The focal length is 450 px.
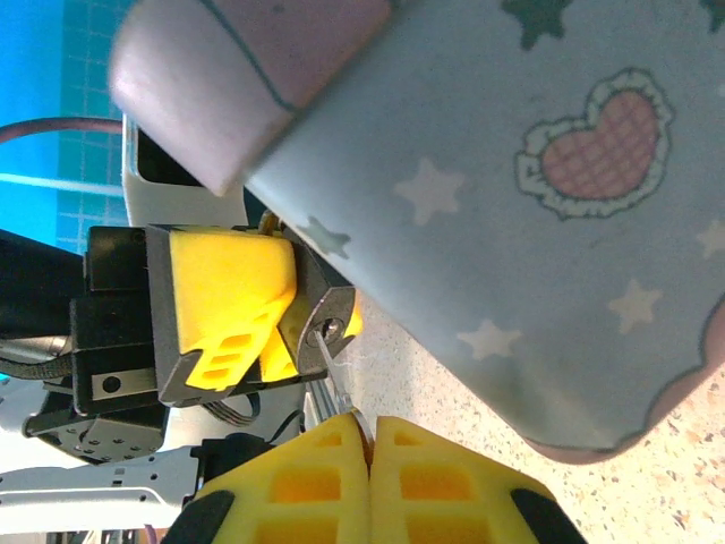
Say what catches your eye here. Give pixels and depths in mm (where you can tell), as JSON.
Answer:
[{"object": "tin", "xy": [544, 227], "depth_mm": 47}, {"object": "padlock", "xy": [325, 326], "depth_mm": 126}, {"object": "key", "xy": [331, 365]}]

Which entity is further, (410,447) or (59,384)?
(59,384)

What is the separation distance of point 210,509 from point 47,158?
73.4 cm

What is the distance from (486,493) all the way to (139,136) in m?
0.168

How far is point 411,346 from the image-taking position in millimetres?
333

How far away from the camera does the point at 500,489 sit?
2.49 inches

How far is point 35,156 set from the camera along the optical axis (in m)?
0.617

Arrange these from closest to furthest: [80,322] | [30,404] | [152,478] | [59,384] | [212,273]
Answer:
[212,273]
[80,322]
[59,384]
[30,404]
[152,478]

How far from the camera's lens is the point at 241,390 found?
165 mm

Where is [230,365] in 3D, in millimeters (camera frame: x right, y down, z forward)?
(-40, 26, 131)

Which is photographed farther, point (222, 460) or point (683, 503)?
point (222, 460)

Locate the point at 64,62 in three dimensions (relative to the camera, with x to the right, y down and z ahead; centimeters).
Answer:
(-42.1, -29.9, 61.5)

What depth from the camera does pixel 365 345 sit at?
0.459 m

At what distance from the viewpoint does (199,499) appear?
0.205 ft

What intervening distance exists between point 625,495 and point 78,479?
419 millimetres

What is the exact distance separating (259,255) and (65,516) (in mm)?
397

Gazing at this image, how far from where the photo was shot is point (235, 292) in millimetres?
113

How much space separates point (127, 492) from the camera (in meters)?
0.383
